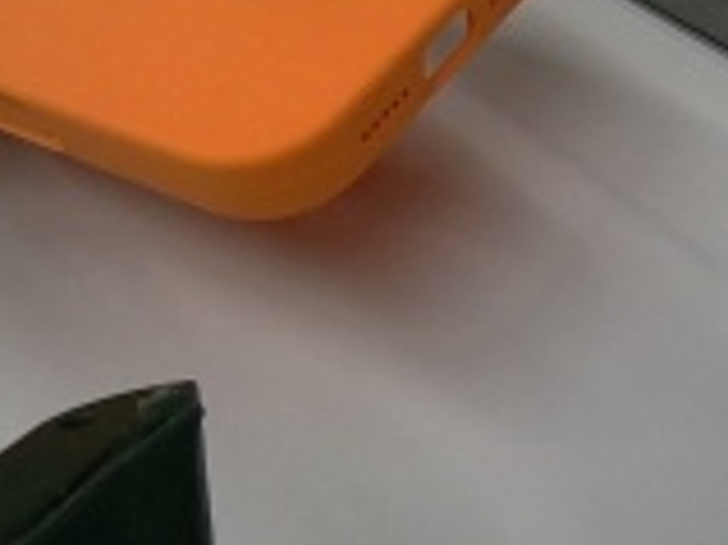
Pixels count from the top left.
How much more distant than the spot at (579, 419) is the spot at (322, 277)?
34 mm.
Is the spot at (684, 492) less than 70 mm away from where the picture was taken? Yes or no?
No.
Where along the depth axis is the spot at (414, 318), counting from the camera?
173 mm.
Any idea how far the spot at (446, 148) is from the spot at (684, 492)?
88 mm.
